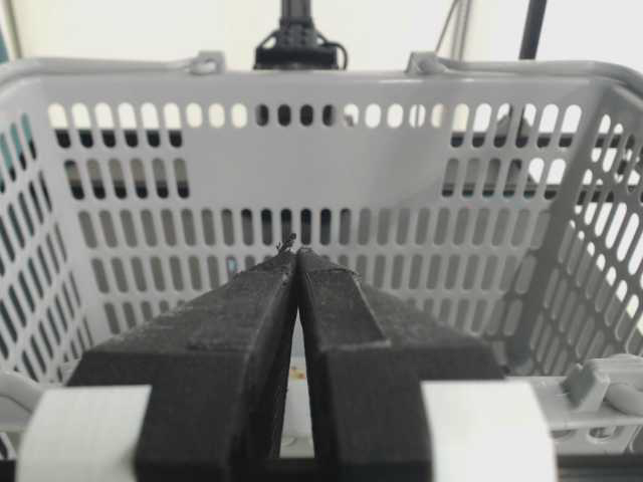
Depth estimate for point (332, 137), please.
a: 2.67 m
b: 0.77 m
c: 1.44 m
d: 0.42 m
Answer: d: 0.42 m
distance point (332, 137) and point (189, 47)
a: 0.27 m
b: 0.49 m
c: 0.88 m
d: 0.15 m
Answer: c: 0.88 m
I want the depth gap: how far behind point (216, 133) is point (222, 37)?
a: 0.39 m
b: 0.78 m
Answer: b: 0.78 m
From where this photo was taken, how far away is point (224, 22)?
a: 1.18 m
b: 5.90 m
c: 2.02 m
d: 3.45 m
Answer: a: 1.18 m
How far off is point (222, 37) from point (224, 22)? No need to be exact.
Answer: 0.03 m.
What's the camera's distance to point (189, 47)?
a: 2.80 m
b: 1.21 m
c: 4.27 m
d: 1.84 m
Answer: b: 1.21 m
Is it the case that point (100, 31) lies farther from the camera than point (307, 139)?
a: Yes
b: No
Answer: a: Yes
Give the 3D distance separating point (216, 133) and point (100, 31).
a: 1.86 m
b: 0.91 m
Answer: b: 0.91 m
